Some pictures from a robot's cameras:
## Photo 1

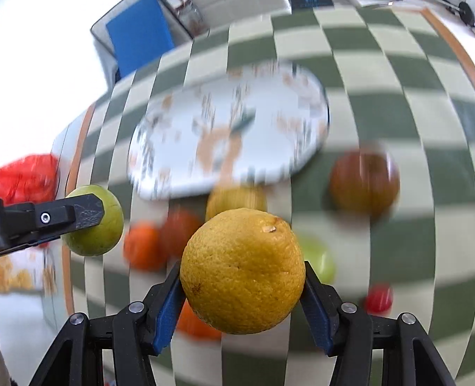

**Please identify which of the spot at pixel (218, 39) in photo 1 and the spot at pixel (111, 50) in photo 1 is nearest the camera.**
the spot at pixel (218, 39) in photo 1

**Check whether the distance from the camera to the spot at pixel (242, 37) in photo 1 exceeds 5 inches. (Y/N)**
Y

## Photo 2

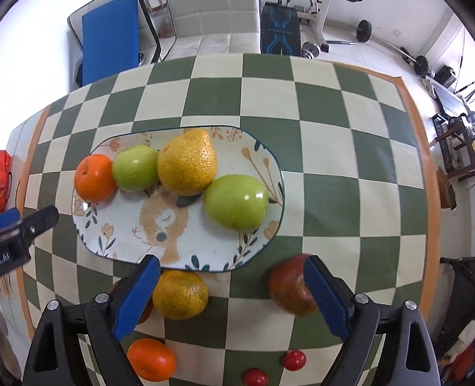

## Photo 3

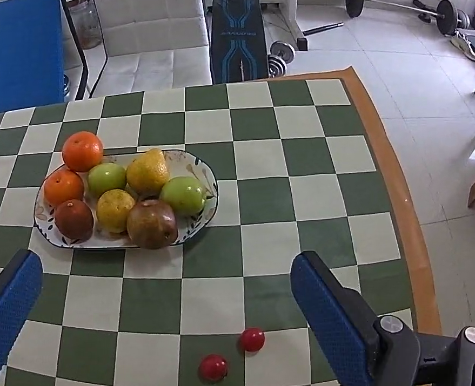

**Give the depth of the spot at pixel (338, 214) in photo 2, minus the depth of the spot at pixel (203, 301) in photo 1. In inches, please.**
5.3 inches

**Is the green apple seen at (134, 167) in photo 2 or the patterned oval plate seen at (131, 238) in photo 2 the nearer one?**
the green apple

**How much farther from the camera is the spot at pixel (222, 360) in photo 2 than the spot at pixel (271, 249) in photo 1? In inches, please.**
4.1 inches

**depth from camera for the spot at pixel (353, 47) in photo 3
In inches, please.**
about 74.1 inches

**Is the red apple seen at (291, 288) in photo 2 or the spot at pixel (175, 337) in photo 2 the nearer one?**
the red apple seen at (291, 288) in photo 2

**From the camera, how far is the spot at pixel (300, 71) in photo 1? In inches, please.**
about 8.4 inches

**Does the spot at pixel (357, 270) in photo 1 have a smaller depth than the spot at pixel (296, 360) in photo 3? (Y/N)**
Y

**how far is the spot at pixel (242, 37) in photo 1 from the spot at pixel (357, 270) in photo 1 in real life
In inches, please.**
about 15.1 inches

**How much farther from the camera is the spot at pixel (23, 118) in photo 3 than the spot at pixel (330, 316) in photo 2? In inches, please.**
19.5 inches

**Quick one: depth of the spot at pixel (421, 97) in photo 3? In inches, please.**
about 66.1 inches

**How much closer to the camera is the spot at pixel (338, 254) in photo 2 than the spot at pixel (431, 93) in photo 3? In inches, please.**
58.8 inches

